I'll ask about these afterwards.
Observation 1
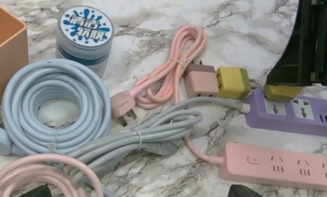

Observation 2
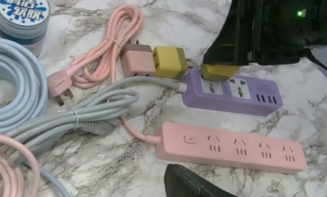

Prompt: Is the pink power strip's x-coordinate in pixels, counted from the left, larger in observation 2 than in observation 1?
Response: no

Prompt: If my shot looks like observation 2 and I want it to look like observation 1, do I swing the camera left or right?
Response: left

